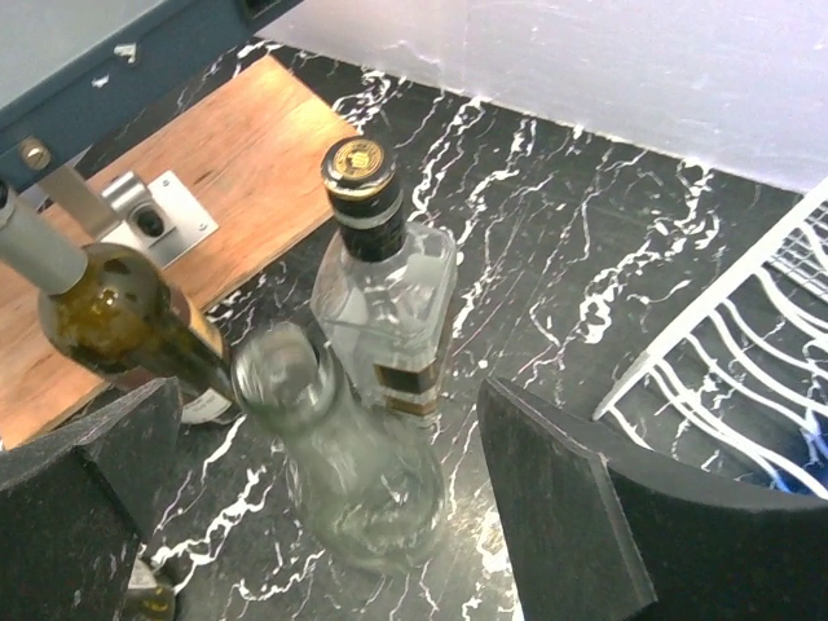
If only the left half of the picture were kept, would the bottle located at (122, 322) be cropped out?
no
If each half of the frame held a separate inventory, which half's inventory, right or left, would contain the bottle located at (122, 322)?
left
